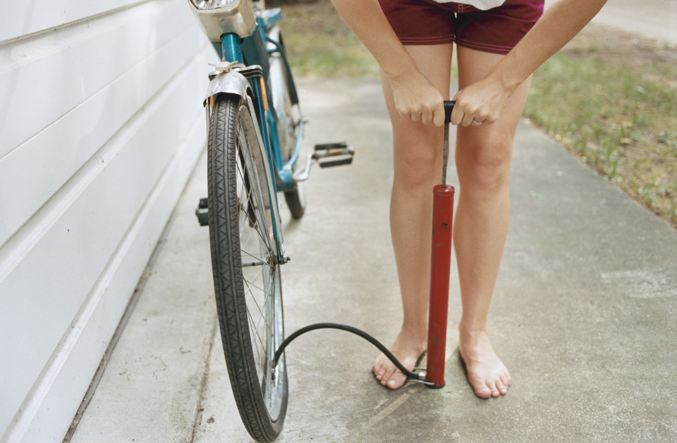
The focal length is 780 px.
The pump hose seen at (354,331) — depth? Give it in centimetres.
about 156.0 centimetres

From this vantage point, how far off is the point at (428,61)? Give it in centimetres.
about 149.5 centimetres

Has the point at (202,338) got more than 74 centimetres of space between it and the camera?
yes

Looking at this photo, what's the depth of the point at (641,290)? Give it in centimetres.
about 191.2 centimetres

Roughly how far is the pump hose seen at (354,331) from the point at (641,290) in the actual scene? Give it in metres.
about 0.796 metres

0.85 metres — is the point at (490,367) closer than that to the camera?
no

